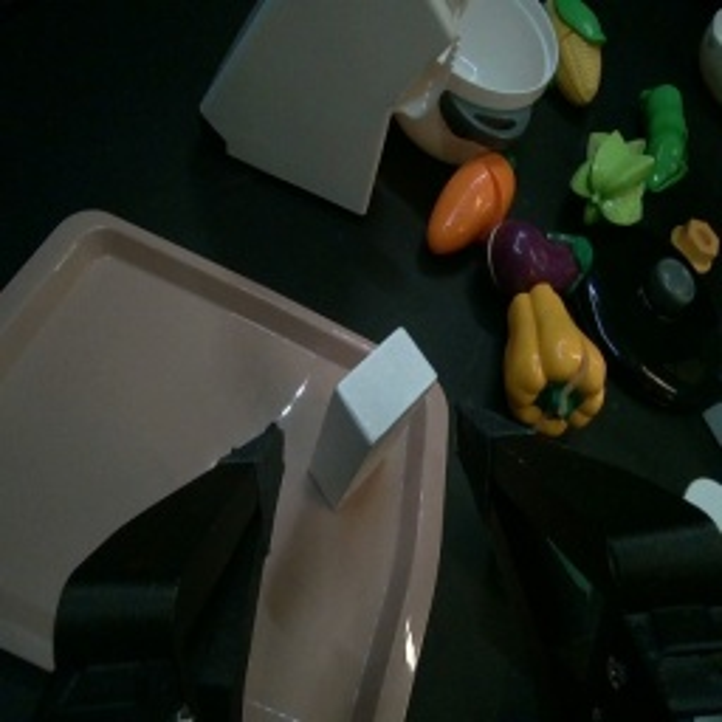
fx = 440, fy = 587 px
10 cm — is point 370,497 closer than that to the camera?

No.

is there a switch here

No.

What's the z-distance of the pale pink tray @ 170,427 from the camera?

About 21.6 cm.

